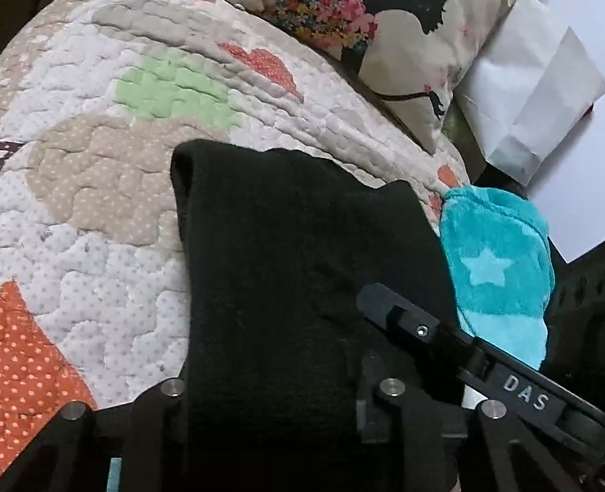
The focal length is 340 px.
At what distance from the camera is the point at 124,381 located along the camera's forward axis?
128mm

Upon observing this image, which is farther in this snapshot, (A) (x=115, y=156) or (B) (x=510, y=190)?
(B) (x=510, y=190)

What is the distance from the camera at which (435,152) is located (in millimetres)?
502

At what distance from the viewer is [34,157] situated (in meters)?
0.135

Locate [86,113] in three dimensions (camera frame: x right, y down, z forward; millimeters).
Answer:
(-129, -79, 163)

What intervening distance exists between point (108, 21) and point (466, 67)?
0.506 metres

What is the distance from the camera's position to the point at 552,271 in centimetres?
43.1

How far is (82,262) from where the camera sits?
136 mm

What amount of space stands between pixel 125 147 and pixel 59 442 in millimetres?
164

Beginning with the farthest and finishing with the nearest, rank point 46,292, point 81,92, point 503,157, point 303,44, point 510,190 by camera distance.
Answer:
point 510,190
point 503,157
point 303,44
point 81,92
point 46,292

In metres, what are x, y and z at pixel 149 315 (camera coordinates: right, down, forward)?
(-0.072, 0.034, 0.147)

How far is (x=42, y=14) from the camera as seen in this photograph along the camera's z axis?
183 mm

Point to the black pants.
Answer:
(285, 258)

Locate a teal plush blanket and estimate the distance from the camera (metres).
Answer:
(493, 276), 0.359 metres

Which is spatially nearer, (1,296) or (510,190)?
(1,296)

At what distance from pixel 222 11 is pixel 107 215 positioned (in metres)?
0.279

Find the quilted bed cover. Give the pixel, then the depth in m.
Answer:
(64, 203), 0.139 m

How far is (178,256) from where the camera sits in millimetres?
169

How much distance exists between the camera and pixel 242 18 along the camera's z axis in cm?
31.6

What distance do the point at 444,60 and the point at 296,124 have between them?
0.920 feet
